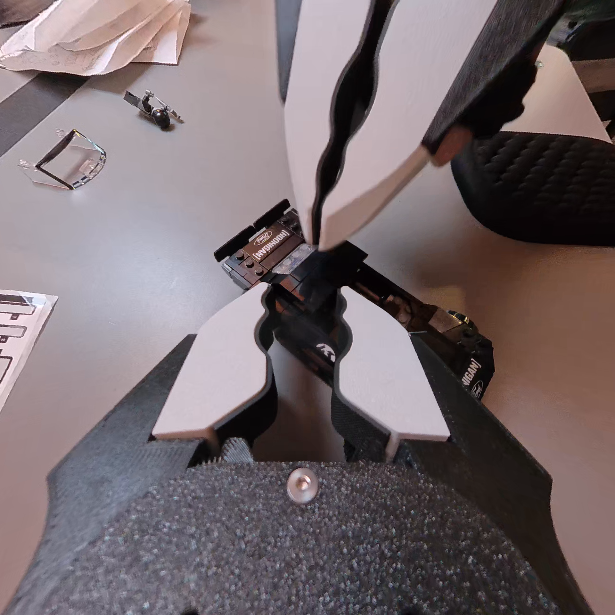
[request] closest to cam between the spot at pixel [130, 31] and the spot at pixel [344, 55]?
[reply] The spot at pixel [344, 55].
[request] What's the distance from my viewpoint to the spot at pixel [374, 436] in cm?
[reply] About 6.4 centimeters.
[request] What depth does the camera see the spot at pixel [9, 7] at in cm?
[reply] About 28.8 centimeters.
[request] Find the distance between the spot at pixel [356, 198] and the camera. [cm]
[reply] About 9.8 centimeters.
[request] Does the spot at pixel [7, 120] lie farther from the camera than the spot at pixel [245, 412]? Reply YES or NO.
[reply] YES.
